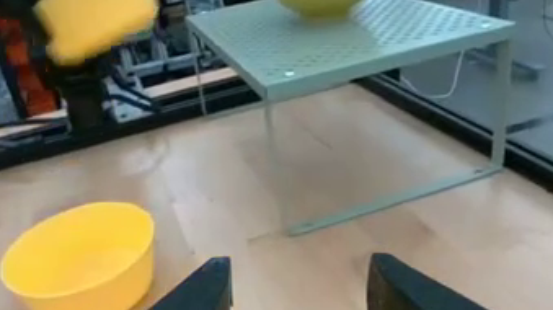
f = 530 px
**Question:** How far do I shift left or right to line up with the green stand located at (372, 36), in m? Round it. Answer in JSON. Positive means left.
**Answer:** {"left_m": -0.10}

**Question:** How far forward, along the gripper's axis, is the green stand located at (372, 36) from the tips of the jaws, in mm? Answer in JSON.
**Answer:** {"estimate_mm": 378}

